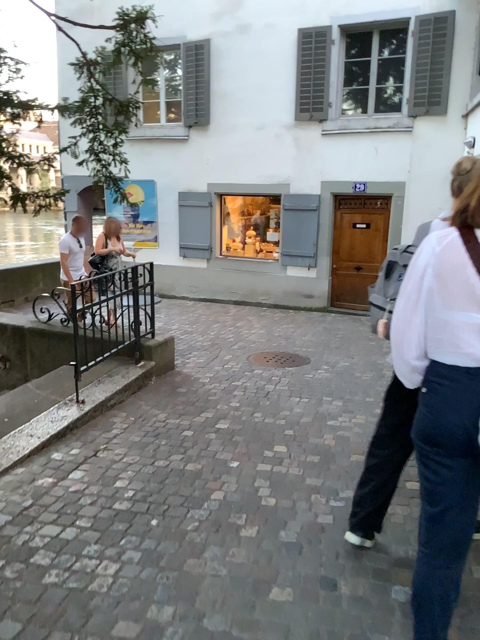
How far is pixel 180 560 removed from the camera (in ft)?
7.71

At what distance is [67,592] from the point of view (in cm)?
213

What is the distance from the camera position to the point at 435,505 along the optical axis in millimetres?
1585

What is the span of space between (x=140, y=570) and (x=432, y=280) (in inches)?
68.2

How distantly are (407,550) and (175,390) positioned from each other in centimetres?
278

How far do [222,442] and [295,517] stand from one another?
1.04m

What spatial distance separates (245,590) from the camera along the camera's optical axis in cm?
214

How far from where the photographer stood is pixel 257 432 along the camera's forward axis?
150 inches

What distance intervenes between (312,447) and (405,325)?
2159mm

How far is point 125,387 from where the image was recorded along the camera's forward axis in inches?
184

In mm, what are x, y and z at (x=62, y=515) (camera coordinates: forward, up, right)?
(2721, -1032, -901)

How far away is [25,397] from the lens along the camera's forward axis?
428cm

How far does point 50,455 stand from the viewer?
3420 mm

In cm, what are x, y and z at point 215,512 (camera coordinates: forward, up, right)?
(274, -103, -12)

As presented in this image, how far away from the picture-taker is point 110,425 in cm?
396

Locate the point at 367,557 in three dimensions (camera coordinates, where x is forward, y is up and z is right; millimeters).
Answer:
(2369, -1087, 571)

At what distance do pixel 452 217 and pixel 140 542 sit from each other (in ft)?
6.49
